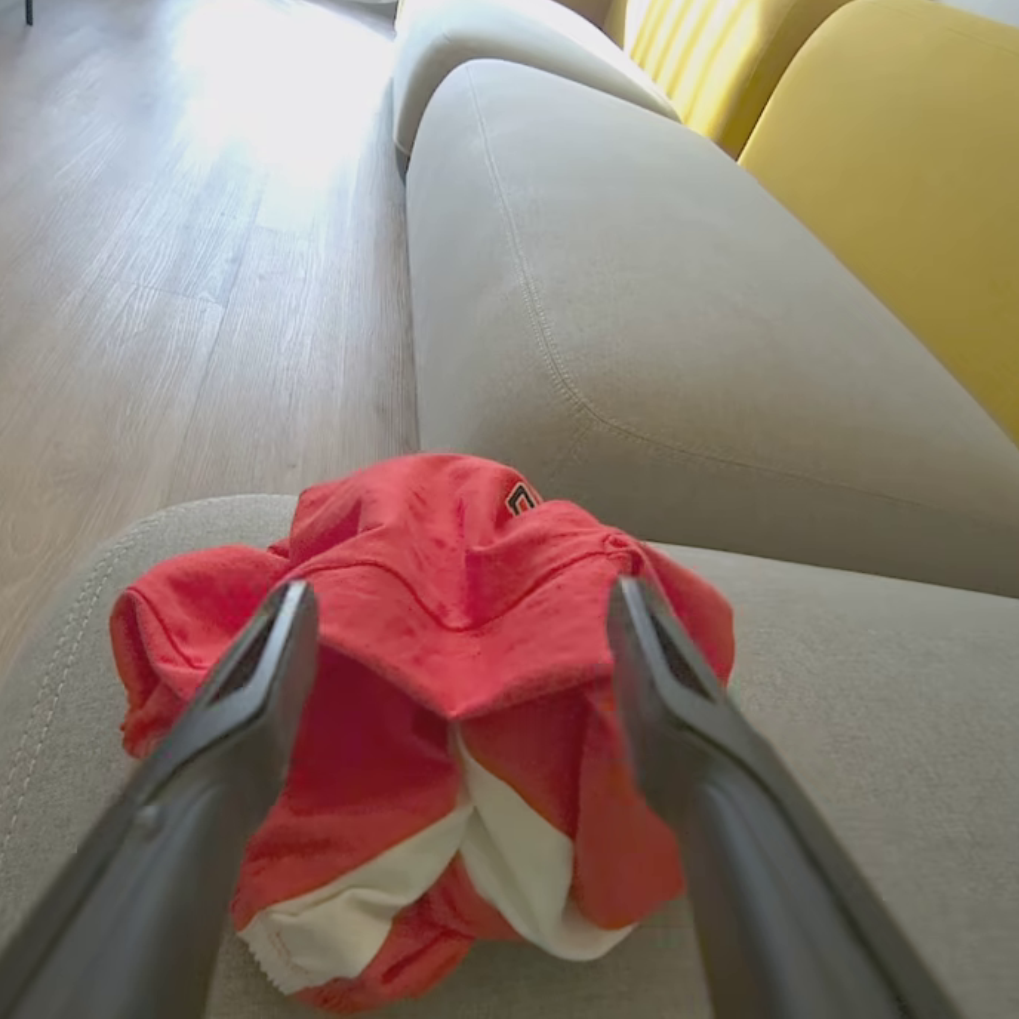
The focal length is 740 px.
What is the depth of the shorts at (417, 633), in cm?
21.6
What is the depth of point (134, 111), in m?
1.621
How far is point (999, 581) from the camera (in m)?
0.683
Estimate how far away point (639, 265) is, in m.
0.734
